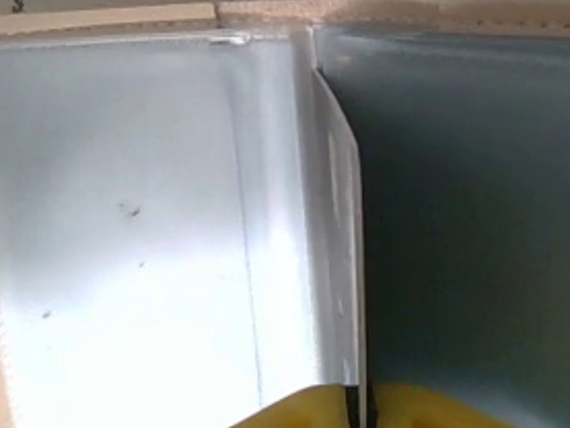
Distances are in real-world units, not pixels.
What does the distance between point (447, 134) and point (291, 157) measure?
3.2cm

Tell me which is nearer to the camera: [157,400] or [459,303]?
[459,303]

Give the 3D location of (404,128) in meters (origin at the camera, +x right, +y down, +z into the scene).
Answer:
(0.016, -0.012, 0.109)

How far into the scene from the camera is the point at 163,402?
0.159 m

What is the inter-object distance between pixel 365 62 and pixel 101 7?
6.0 centimetres

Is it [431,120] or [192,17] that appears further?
[192,17]

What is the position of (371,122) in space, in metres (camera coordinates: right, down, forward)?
(0.012, -0.013, 0.112)

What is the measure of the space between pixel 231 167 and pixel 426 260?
0.131 feet

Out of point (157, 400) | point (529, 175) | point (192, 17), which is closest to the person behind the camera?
point (529, 175)

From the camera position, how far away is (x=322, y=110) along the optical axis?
0.120 meters

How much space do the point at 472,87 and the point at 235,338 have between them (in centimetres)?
6.6

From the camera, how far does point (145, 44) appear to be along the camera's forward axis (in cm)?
13.8

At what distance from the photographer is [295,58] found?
0.404 ft

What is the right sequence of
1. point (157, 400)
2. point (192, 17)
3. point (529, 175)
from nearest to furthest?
point (529, 175)
point (192, 17)
point (157, 400)

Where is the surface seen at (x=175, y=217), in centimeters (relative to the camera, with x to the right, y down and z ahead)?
(-1.9, 0.0, 14.5)

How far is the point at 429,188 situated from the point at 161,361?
0.070 meters

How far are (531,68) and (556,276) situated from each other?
0.026 meters

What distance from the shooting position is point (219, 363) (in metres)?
0.149

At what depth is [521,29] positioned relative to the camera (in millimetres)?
104

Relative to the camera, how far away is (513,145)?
0.327 feet

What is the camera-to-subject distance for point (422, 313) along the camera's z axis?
11.3 cm

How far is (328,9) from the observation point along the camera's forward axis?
0.120m
